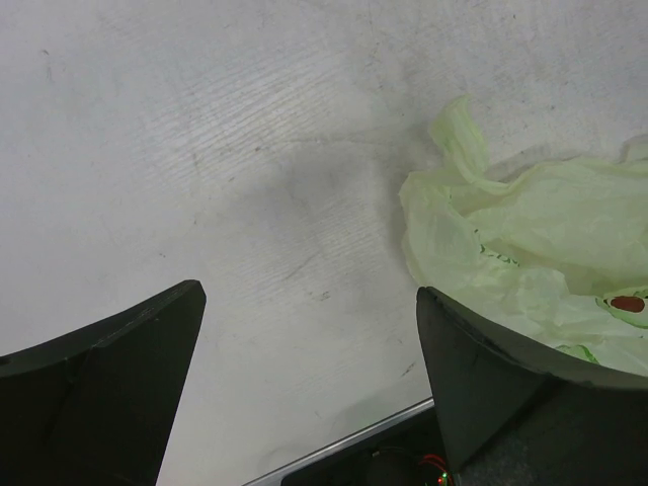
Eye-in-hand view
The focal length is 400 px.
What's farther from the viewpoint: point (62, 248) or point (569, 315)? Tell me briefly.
Point (62, 248), by depth.
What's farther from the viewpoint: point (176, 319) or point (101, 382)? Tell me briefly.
Point (176, 319), by depth.
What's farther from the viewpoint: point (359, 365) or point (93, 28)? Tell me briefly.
Point (359, 365), by depth.
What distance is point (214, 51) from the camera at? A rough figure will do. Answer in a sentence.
Point (214, 51) sits about 28 centimetres away.
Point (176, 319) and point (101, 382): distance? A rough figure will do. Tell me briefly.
Close to 4 centimetres.
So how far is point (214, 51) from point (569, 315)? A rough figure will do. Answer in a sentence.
I'd say 30 centimetres.
